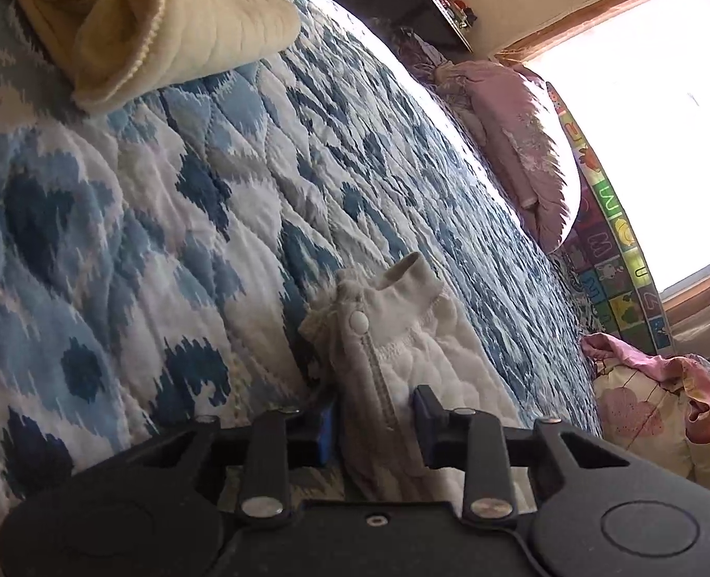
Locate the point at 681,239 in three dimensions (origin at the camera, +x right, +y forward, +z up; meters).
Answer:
(1.531, 1.341, 0.257)

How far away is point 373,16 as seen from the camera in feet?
4.88

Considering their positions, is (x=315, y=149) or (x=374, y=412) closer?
(x=374, y=412)

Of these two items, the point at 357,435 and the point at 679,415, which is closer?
the point at 357,435

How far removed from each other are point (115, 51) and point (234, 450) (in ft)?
0.42

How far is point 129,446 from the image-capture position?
0.08 meters

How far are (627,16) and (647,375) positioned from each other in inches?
64.74

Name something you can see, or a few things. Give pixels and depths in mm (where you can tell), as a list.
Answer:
- alphabet mat [615, 240]: 1375 mm
- cream folded garment [168, 26]: 94 mm
- pale grey quilted garment [402, 333]

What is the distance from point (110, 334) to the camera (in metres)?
0.09

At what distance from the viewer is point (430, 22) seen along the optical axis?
1.49m

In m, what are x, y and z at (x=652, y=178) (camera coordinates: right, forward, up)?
(1.354, 1.342, 0.527)

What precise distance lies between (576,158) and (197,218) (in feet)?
5.36

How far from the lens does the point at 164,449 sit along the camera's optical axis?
0.250ft

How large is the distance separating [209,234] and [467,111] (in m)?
1.15

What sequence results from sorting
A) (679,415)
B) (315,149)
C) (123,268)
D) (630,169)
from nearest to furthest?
(123,268), (315,149), (679,415), (630,169)

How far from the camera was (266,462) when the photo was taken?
0.07 meters

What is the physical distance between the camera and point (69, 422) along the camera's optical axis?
7.4 centimetres

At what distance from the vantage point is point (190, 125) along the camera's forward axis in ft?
0.50
